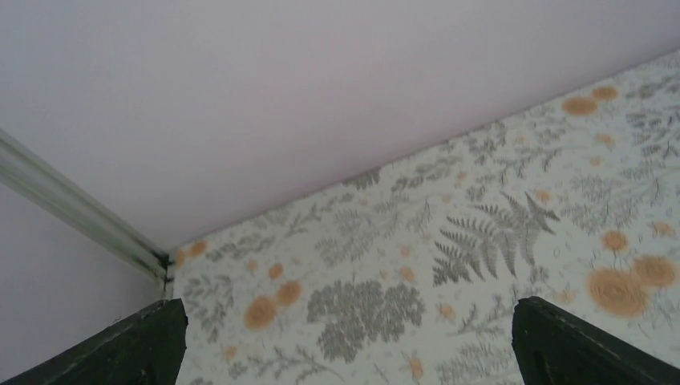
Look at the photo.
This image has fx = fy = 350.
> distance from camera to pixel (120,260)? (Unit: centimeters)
47 cm
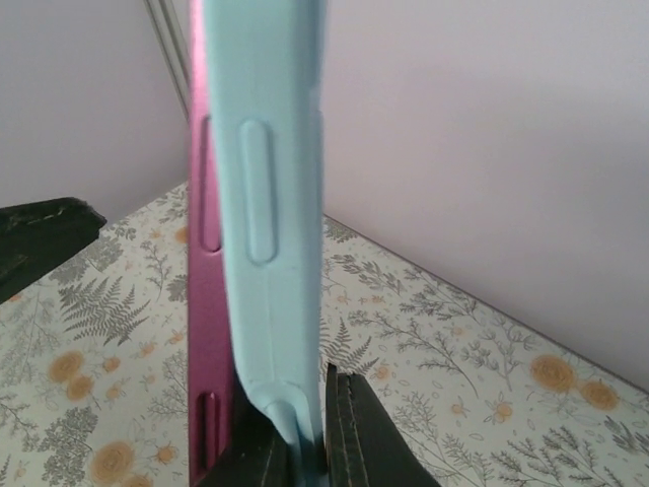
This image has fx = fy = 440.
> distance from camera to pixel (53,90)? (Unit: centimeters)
59 cm
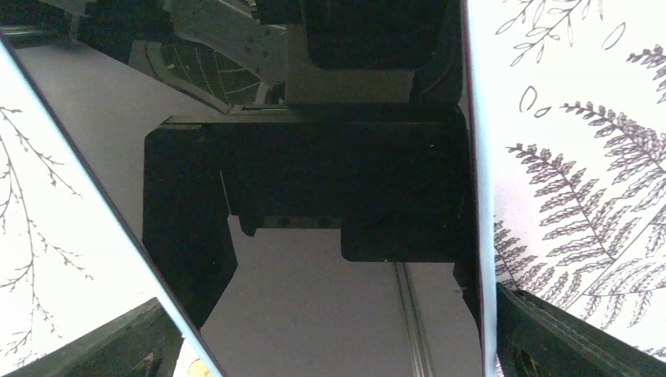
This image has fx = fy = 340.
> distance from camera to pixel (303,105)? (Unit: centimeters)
7 cm
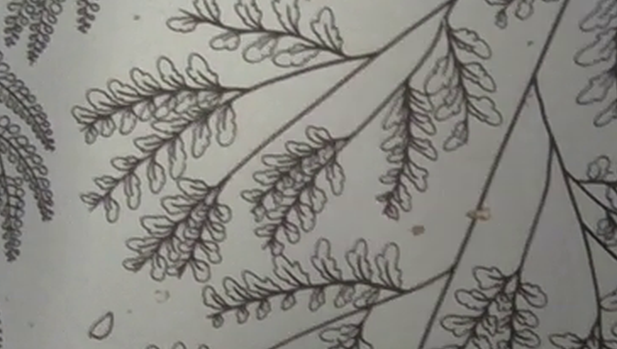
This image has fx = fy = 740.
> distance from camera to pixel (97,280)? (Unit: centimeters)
10 cm
